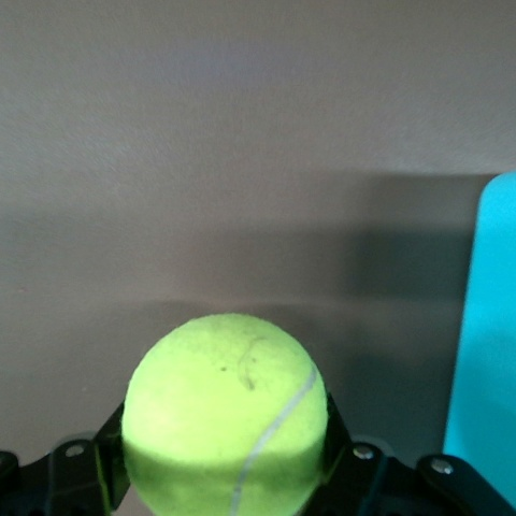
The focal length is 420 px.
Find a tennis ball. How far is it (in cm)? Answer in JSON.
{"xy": [226, 414], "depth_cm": 11.0}
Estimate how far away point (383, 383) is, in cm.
18.1
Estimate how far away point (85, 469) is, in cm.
10.5
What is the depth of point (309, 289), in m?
0.173
